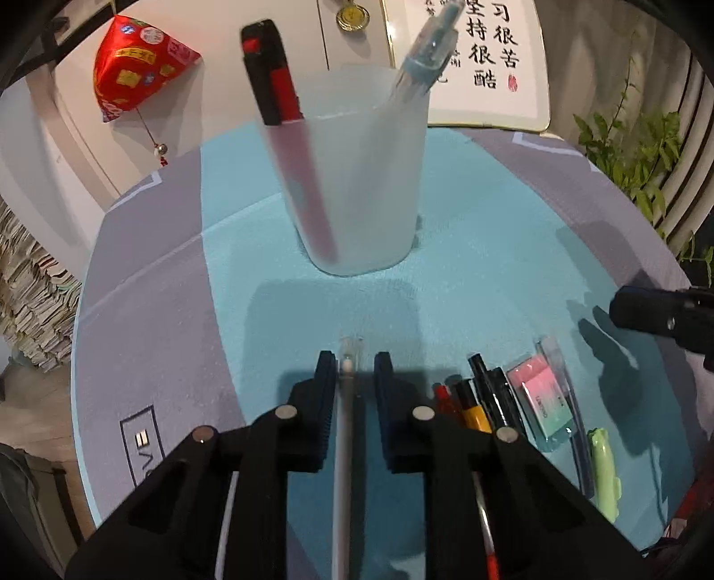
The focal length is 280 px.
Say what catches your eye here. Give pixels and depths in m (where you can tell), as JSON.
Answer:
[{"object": "light blue pen", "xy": [424, 49]}, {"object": "orange pen", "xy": [473, 411], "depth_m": 0.101}, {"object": "red-and-black marker", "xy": [272, 76], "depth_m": 0.058}, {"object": "white pen", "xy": [345, 415], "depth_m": 0.114}, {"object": "frosted plastic cup", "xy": [357, 179], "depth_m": 0.097}, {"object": "pink-and-green eraser pack", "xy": [542, 393], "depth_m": 0.100}]

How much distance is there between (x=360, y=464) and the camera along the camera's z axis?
104 millimetres

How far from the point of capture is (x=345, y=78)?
0.103 meters

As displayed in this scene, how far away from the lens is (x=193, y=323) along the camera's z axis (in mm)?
146

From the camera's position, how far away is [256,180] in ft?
0.690

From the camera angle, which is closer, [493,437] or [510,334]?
[493,437]

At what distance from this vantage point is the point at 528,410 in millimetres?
100

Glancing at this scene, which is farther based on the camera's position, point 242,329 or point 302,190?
point 242,329

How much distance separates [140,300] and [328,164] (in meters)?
0.177

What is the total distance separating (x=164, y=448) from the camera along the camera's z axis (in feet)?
0.350

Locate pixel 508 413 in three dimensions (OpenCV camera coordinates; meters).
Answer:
(0.068, 0.055, 0.102)

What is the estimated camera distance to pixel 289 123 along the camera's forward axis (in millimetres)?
73

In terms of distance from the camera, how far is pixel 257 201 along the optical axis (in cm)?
19.5

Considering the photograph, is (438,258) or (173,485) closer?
(173,485)

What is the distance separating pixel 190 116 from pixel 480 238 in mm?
541

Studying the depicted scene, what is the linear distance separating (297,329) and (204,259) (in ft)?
0.304

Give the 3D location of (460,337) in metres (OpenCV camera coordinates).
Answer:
(0.051, 0.023, 0.130)

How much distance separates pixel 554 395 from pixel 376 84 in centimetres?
16.9
